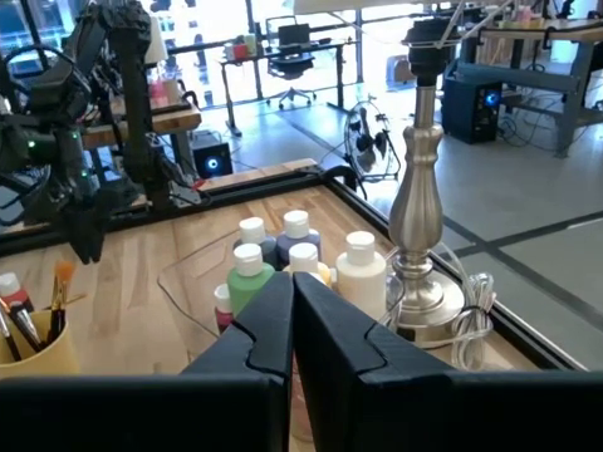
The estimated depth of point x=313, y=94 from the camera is 4.7 meters.
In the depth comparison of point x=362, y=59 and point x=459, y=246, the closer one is point x=459, y=246.
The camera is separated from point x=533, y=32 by 2.9 meters.
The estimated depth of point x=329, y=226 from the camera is 0.8 meters.
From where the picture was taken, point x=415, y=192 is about 0.5 meters away.
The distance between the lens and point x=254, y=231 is 0.4 meters.
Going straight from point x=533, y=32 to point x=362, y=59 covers 2.1 meters.
